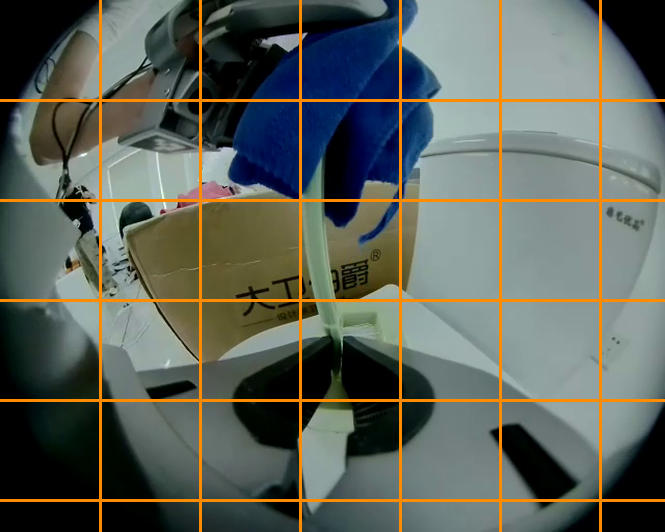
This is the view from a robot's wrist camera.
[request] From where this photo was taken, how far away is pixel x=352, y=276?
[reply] 419 millimeters
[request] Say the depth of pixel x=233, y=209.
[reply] 258 millimeters
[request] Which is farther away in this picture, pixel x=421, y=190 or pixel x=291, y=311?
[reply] pixel x=291, y=311
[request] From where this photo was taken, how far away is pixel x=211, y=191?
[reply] 341 millimeters
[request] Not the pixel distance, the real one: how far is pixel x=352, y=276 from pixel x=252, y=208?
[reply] 291 millimeters
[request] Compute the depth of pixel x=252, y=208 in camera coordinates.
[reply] 272 millimeters
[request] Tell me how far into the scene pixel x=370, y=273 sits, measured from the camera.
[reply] 434 millimeters
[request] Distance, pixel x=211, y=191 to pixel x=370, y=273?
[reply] 500 millimeters
